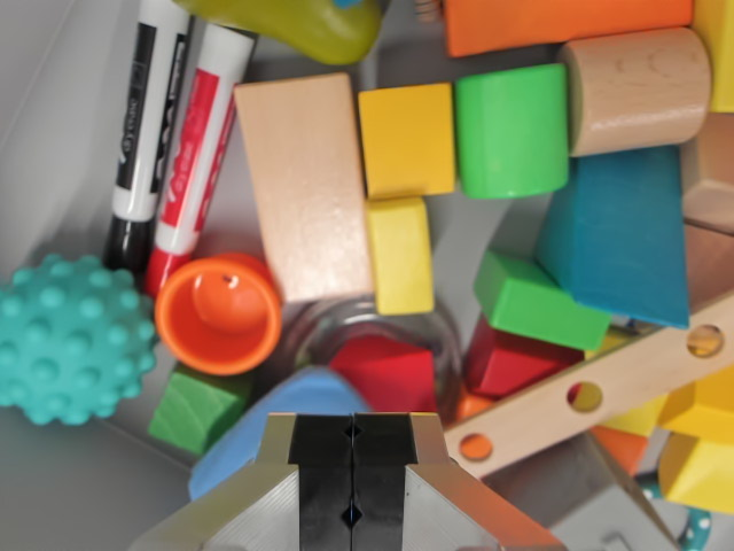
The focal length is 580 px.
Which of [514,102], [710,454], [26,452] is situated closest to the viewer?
[514,102]

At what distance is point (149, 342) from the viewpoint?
243 mm

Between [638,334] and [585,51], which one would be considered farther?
[638,334]

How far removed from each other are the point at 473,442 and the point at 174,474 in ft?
0.45

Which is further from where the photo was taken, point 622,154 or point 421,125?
point 622,154

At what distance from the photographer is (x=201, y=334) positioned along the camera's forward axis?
0.26 metres

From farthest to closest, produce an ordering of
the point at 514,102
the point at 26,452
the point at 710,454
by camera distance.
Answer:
the point at 710,454, the point at 26,452, the point at 514,102

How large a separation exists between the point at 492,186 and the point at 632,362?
0.09 metres

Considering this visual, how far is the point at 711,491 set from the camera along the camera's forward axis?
11.07 inches

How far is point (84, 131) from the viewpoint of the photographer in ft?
0.81

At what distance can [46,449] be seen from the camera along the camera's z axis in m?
0.24

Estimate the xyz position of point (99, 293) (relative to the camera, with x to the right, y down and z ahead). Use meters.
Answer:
(-0.107, 0.006, 0.225)

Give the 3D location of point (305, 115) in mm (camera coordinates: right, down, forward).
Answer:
(-27, -63, 227)

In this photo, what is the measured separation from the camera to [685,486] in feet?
0.92

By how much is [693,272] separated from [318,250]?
158 mm

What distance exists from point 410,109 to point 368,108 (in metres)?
0.01

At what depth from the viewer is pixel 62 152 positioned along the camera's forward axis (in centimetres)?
25.1

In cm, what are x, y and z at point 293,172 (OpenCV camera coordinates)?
(-3.3, -4.2, 23.4)

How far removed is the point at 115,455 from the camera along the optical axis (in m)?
0.26

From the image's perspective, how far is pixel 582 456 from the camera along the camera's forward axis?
0.783ft

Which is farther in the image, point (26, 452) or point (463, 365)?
point (463, 365)

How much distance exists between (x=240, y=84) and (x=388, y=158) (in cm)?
6.8

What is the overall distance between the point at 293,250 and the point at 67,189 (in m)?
0.10
